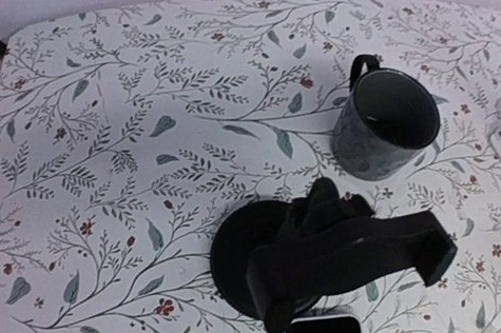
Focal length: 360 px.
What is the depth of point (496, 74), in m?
0.513
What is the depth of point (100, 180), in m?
0.322
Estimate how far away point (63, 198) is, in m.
0.305
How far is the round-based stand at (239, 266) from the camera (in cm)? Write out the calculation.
Actual size: about 9.5 cm
Edges: (230, 303), (256, 202)
Size in pixels = sqrt((256 - 230)^2 + (303 - 202)^2) = 104 px
Depth = focal length * actual size / size in pixels = 360 * 9.5 / 104 = 32.9 cm
